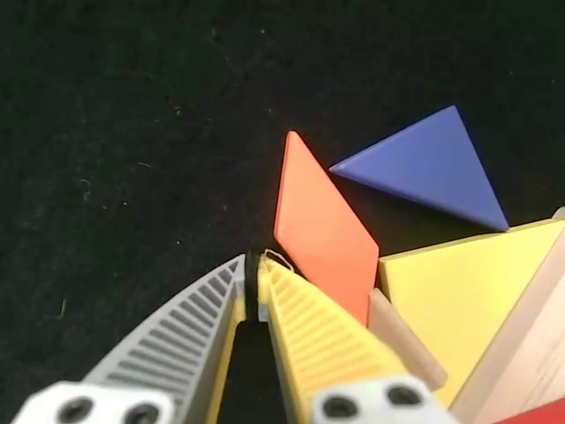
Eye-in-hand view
Question: How much distance separates the camera from the spot at pixel [267, 310]?
Answer: 11.6 cm.

Question: How far is the spot at pixel [458, 185] from the spot at pixel [446, 294]?
Answer: 4.0 cm.

Question: How far off is the spot at pixel [458, 185] from whoever took this picture?
Answer: 14.0 cm.

